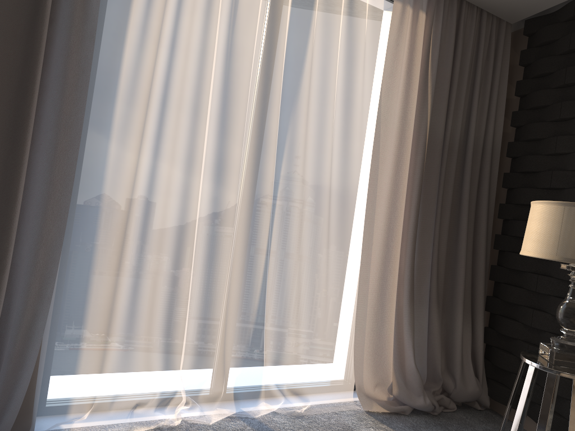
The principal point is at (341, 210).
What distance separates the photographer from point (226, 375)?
2.46 meters

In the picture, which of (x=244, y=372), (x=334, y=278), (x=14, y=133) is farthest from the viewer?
(x=334, y=278)

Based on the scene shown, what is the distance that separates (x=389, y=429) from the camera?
2572 mm

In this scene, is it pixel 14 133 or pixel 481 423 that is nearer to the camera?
pixel 14 133

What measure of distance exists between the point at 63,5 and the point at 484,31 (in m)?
2.36

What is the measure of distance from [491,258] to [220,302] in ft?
6.07

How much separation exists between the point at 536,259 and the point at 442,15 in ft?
5.13

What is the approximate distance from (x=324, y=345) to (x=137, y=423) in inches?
39.3

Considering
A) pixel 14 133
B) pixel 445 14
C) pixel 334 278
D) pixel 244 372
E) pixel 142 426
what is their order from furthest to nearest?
pixel 445 14, pixel 334 278, pixel 244 372, pixel 142 426, pixel 14 133

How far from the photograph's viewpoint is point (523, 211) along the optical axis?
3026 mm

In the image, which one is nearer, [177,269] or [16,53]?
[16,53]

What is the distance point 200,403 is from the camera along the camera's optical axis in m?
2.32

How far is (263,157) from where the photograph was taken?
2.42 metres

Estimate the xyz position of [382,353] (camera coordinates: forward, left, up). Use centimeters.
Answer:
(281, -23, -82)

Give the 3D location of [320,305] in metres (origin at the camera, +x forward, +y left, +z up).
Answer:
(2.67, 0.11, -0.51)

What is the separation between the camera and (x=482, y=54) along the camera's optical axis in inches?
123

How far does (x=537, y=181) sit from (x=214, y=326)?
2002 millimetres

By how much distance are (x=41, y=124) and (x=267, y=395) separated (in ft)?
5.36

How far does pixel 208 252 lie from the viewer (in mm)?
2354

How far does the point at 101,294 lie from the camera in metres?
2.06

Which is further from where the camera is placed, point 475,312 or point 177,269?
point 475,312

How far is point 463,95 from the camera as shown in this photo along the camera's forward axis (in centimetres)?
309

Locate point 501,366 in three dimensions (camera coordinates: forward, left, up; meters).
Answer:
(2.96, -0.95, -0.93)
